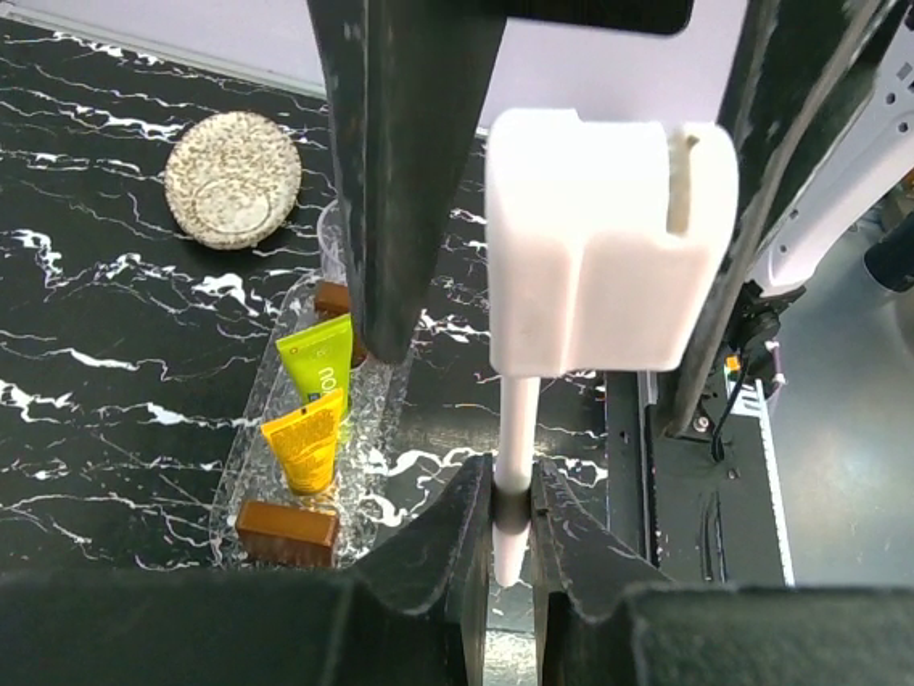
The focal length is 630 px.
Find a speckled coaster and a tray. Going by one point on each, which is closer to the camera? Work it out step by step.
Speckled coaster: pixel (234, 168), depth ≈ 58.4 cm
Tray: pixel (388, 382), depth ≈ 50.7 cm
Depths: 50.7 < 58.4
Closer: tray
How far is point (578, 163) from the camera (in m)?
0.07
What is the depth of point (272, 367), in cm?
50.9
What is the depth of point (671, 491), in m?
0.55
